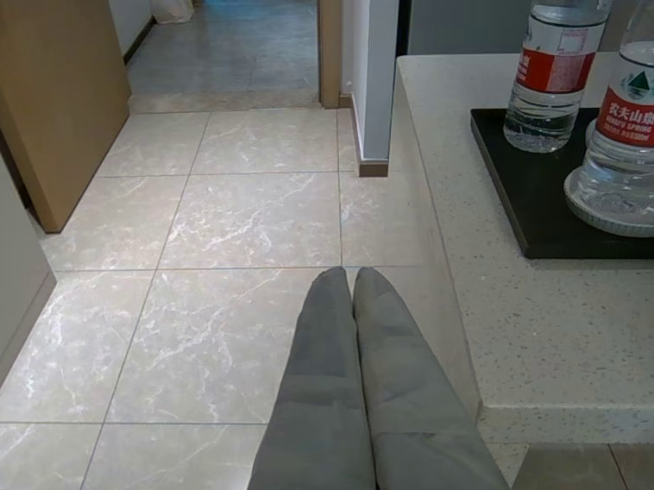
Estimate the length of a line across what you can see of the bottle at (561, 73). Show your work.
Actual span ≈ 6.1 cm
Endpoints: (519, 63), (586, 79)
Span in pixels = √((586 - 519)² + (79 - 63)²) = 69 px
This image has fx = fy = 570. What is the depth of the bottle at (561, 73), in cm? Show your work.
Depth = focal length × actual span / span in pixels = 570 × 6.1 / 69 = 50.4 cm
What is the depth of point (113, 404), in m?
1.453
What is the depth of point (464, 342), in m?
0.395
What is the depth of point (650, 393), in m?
0.348
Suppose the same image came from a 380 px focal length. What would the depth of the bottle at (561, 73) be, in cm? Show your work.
Depth = focal length × actual span / span in pixels = 380 × 6.1 / 69 = 33.6 cm
